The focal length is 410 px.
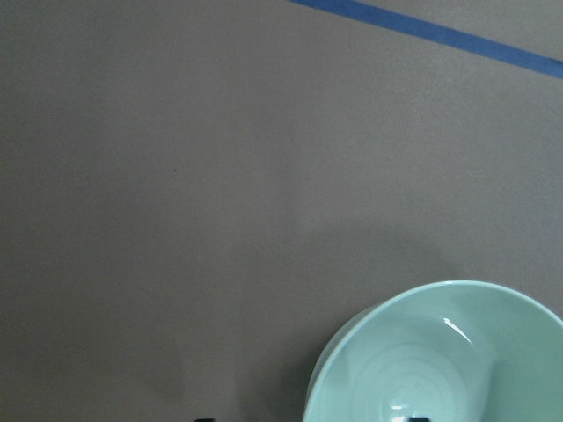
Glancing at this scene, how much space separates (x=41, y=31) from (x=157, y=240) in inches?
4.21

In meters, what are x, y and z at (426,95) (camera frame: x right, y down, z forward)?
(0.072, -0.059, 0.204)

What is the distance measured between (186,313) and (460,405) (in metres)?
0.130

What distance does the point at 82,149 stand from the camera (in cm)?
17.9

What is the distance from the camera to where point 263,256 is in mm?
185

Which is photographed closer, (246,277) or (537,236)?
(246,277)

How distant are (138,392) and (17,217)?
3.54 inches

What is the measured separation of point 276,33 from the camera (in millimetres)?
196

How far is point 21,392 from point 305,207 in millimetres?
142

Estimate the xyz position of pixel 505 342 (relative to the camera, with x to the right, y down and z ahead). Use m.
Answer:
(0.097, 0.056, 0.177)

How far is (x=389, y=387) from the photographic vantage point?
0.183 metres

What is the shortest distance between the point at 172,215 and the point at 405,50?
0.140 meters

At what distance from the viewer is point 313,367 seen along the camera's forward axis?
0.183 metres

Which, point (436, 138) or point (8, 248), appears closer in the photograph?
point (8, 248)

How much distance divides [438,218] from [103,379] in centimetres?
16.7

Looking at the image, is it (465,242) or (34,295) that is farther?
(465,242)

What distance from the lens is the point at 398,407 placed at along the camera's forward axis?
18.2 cm

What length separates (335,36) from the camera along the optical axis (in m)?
0.200

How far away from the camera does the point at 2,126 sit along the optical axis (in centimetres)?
17.5

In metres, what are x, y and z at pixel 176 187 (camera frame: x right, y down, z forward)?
(-0.047, -0.012, 0.183)

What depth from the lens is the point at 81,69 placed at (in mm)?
182
